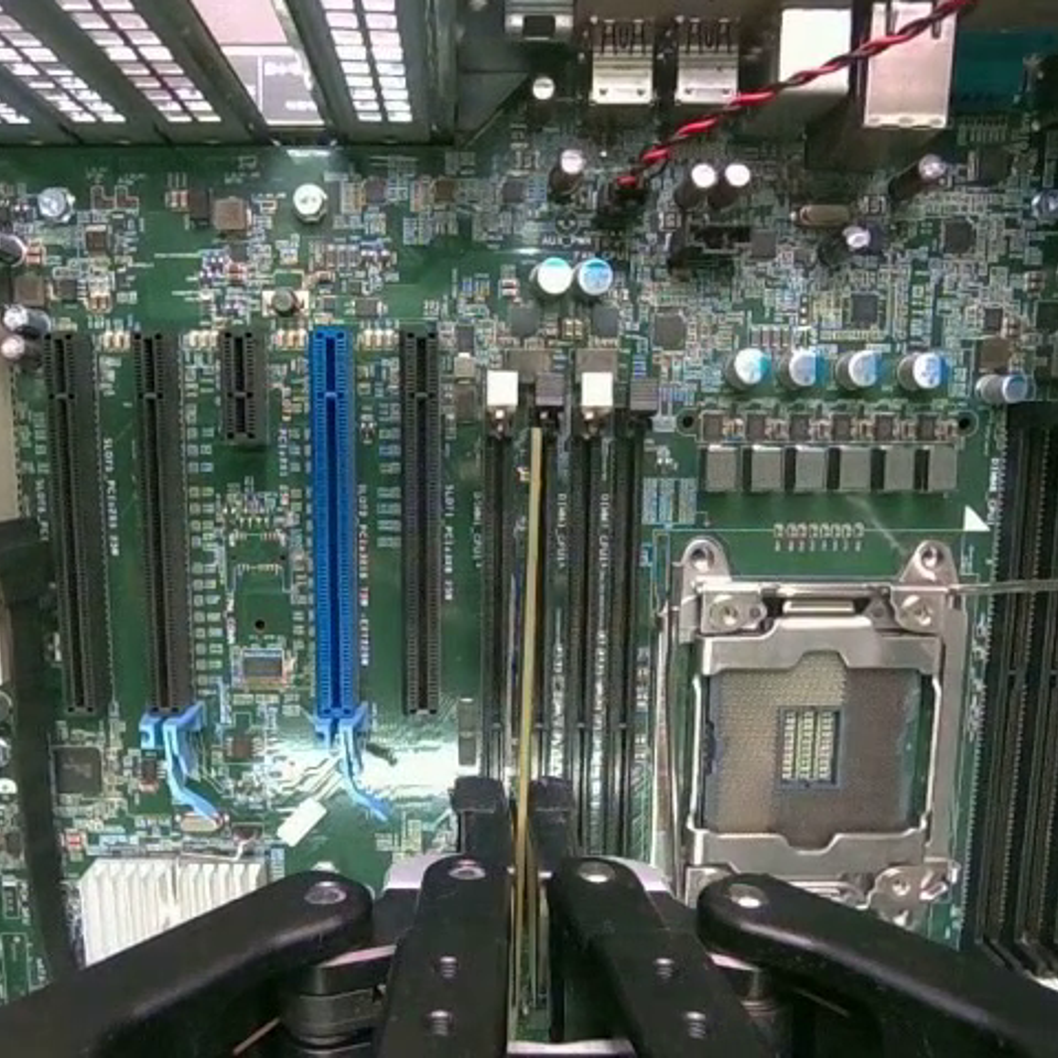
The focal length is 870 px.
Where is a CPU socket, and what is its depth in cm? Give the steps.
Location: (827, 684)
Endpoints: (696, 730), (960, 733)
Size in pixels = √((960 - 696)² + (733 - 730)²) = 264 px
Physical size ≈ 6.7 cm
Depth = focal length · physical size / size in pixels = 870 · 6.7 / 264 = 22.1 cm
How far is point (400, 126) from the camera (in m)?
0.190
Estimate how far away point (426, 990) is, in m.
0.081
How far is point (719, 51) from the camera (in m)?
0.182
